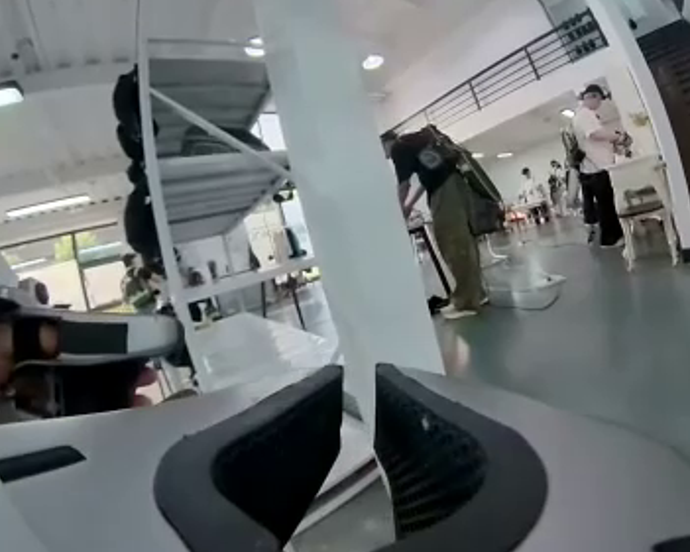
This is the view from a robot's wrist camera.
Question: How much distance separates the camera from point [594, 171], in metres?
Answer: Close to 2.161 metres.

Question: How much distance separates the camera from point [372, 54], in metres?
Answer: Close to 5.727 metres.

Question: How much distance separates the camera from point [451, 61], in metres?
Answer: Close to 5.579 metres.

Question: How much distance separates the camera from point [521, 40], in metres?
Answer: Close to 4.309 metres.

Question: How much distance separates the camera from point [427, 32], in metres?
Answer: Close to 5.328 metres.

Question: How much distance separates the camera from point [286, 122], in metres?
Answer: Close to 0.879 metres.

